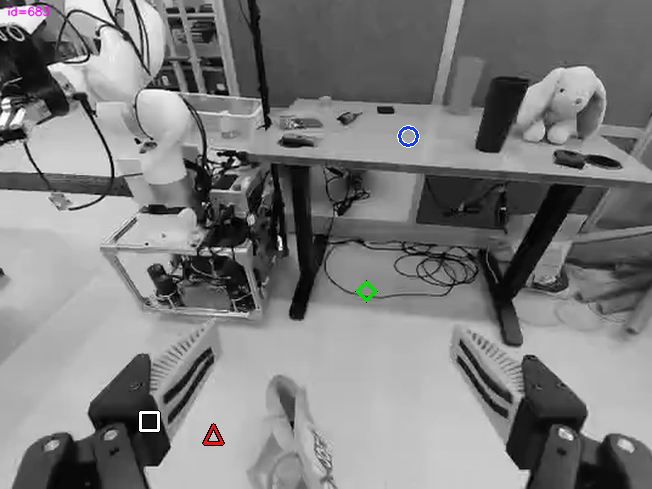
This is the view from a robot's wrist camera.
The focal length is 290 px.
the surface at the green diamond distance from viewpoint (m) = 1.327
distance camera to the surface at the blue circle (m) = 0.878
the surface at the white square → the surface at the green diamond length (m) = 1.254
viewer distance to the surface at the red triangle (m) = 0.865
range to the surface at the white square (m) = 0.110
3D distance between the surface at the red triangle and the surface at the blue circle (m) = 1.085
